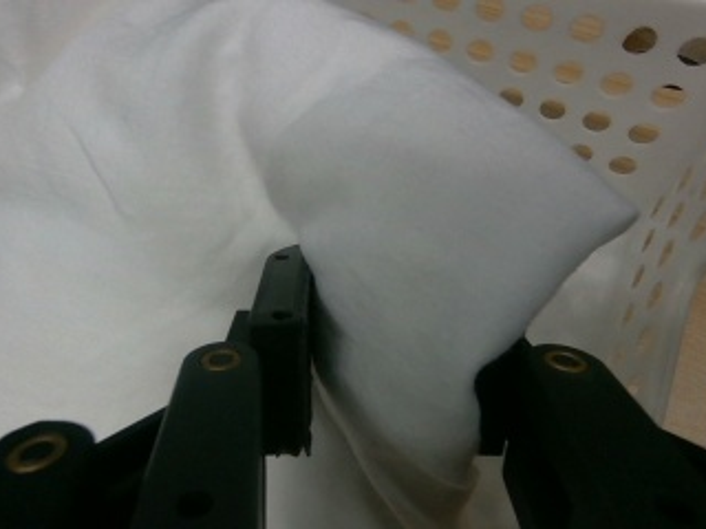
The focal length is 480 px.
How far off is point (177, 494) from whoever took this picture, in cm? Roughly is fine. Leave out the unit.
5
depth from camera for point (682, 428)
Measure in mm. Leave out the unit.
162
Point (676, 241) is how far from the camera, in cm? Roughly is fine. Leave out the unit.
15
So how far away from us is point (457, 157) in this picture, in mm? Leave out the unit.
74
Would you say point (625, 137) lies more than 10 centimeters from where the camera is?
Yes
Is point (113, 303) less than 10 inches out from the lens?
Yes
